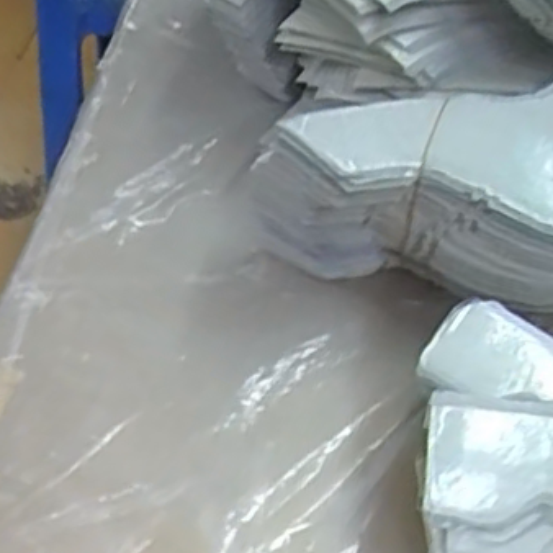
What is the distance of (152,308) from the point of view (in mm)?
372

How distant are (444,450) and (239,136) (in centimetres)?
23.5

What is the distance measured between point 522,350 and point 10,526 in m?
0.176

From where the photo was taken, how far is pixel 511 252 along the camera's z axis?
12.36 inches

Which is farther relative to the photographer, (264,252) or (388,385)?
(264,252)

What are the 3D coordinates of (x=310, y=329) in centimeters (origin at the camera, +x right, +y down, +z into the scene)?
(1.3, 2.1, 36.4)

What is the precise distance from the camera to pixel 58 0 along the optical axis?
1.211 meters

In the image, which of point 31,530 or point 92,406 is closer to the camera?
point 31,530

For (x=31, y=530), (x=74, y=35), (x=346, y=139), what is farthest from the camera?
(x=74, y=35)

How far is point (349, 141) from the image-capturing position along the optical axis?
32.8 centimetres

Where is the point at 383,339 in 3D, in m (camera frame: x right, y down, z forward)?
(0.042, 0.025, 0.355)

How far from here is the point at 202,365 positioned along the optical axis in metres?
0.347

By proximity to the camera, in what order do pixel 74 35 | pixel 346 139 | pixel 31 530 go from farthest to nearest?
pixel 74 35, pixel 346 139, pixel 31 530

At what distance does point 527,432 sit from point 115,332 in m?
0.170

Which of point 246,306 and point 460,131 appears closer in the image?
point 460,131

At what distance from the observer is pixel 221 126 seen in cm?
46.0

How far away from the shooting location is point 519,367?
10.90 inches

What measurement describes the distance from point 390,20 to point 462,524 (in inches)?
7.76

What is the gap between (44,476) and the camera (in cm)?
31.1

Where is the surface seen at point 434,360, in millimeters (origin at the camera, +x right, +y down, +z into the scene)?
(49, 27, 284)

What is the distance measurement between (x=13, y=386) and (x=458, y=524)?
17.7 cm

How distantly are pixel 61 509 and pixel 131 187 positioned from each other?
0.167m

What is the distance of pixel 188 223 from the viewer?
16.10 inches
